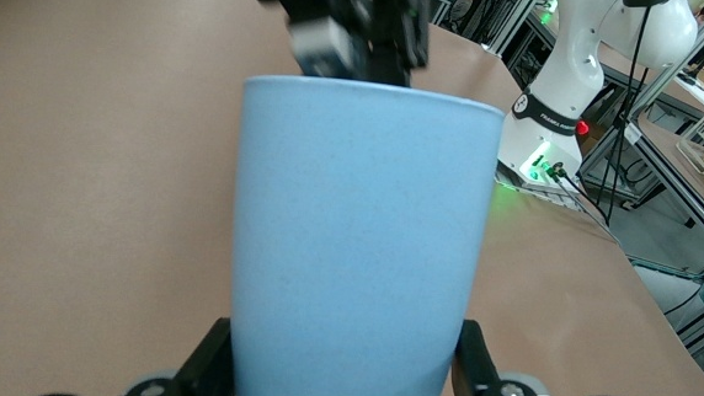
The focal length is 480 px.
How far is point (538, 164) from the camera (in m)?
1.055
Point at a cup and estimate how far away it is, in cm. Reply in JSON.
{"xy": [366, 177], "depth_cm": 10.8}
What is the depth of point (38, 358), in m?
0.353
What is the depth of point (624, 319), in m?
0.739
